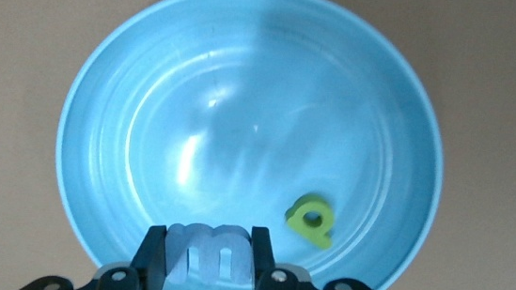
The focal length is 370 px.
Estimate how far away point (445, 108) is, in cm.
19.3
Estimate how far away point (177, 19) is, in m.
0.18
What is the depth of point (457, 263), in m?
0.22
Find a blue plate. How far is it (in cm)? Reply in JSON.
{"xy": [237, 99], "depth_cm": 19.8}
